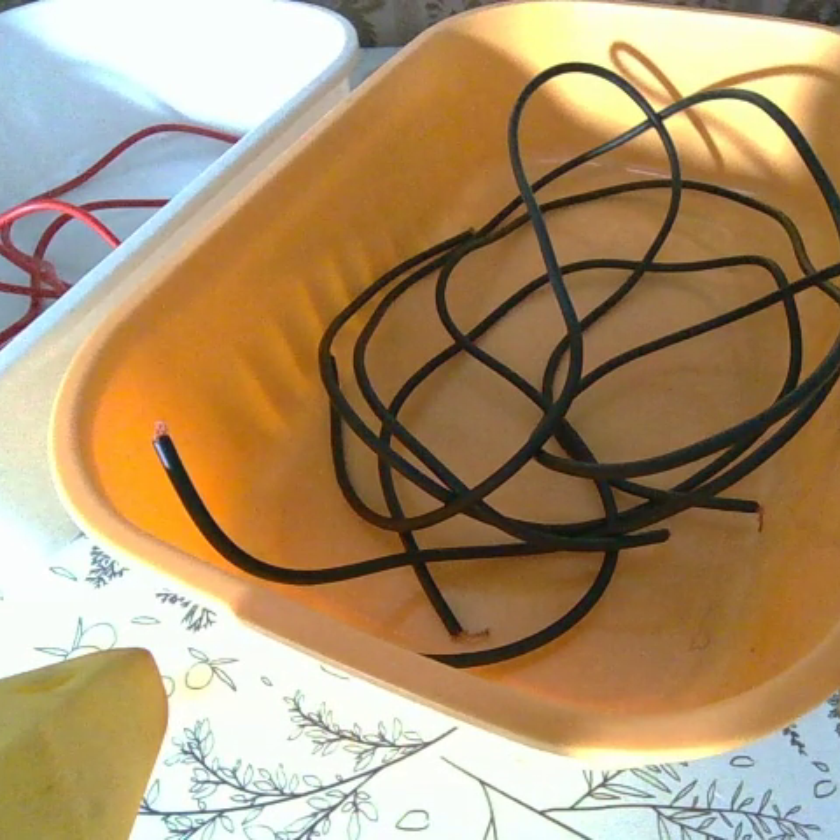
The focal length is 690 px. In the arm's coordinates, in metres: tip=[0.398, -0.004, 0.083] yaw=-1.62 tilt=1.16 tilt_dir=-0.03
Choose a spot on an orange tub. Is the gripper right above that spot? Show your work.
Orange tub: pixel (725, 629)
Where the gripper would land: (507, 704)
Error right in the image ~ 0.050 m
Error up in the image ~ 0.035 m
Image right, in the arm's axes = (cos(yaw), sin(yaw)) = (cos(-1.62), sin(-1.62)) = (-0.049, -0.999)
Image up, in the arm's axes = (-sin(yaw), cos(yaw)) = (0.999, -0.049)
Move = error right * image right + error up * image up = 0.050 * (-0.049, -0.999) + 0.035 * (0.999, -0.049) = (0.033, -0.052) m
New position = tip + move = (0.398, -0.004) + (0.033, -0.052) = (0.431, -0.056) m
Distance to move = sqrt(0.033**2 + (-0.052)**2) = 0.062 m
Lined up (within 0.02 m)? 0.062 >= 0.02, so no
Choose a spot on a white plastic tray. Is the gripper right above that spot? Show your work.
White plastic tray: pixel (48, 83)
Where the gripper would land: (507, 704)
Error right in the image ~ -0.189 m
Error up in the image ~ 0.263 m
Image right, in the arm's axes = (cos(yaw), sin(yaw)) = (cos(-1.62), sin(-1.62)) = (-0.049, -0.999)
Image up, in the arm's axes = (-sin(yaw), cos(yaw)) = (0.999, -0.049)
Move = error right * image right + error up * image up = -0.189 * (-0.049, -0.999) + 0.263 * (0.999, -0.049) = (0.272, 0.176) m
New position = tip + move = (0.398, -0.004) + (0.272, 0.176) = (0.670, 0.172) m
Distance to move = sqrt(0.272**2 + 0.176**2) = 0.324 m
Lined up (within 0.02 m)? 0.324 >= 0.02, so no
